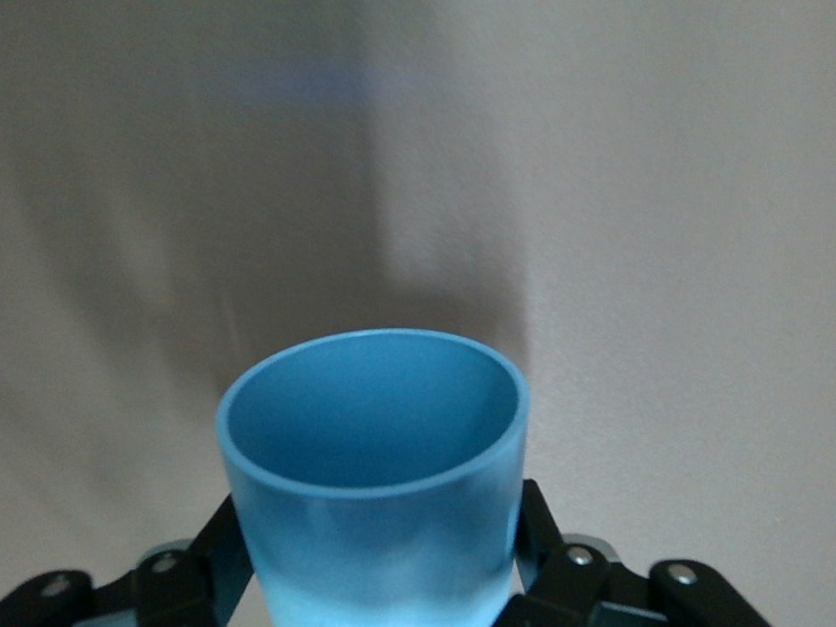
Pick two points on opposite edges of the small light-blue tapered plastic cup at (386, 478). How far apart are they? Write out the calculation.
Physical size ~ 6.8 cm
Edges: (229, 478), (521, 478)
Size in pixels = 521 - 229 = 292 px
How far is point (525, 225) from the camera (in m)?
0.17
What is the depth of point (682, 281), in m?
0.18
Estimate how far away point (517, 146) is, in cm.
16.8
